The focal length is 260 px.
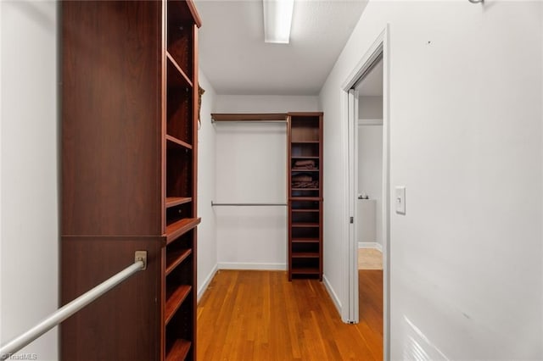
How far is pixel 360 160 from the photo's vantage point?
498cm

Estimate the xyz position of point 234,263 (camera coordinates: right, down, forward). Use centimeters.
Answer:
(-54, 121, 382)

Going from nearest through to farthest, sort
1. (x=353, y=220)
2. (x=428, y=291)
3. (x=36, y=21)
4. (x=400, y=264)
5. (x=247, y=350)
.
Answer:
1. (x=36, y=21)
2. (x=428, y=291)
3. (x=400, y=264)
4. (x=247, y=350)
5. (x=353, y=220)

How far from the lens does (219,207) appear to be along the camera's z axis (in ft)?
12.6

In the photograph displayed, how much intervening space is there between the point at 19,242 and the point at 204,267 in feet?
7.93

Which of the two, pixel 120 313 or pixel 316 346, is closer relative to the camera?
pixel 120 313

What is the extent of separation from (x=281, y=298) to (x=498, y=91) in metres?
2.68

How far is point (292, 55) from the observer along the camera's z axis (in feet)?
8.54

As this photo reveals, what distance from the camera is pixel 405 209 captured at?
1288 millimetres

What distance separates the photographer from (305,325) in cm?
232

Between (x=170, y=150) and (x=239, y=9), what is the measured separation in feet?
3.90

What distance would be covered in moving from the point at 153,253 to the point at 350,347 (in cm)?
179

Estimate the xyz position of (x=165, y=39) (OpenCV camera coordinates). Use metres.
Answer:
(-0.43, -0.57, 1.05)

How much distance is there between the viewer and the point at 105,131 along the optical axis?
1.01 m

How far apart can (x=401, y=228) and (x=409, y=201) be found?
0.16 metres

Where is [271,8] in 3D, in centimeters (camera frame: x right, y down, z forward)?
(0, -117, 177)

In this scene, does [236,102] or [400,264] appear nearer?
[400,264]

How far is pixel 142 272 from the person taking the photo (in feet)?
3.33

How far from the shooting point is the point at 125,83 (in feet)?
3.32

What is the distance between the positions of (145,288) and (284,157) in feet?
9.86

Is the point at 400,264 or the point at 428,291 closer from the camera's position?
the point at 428,291

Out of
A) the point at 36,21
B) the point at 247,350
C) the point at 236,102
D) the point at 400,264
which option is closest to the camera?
the point at 36,21

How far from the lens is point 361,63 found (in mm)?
1922
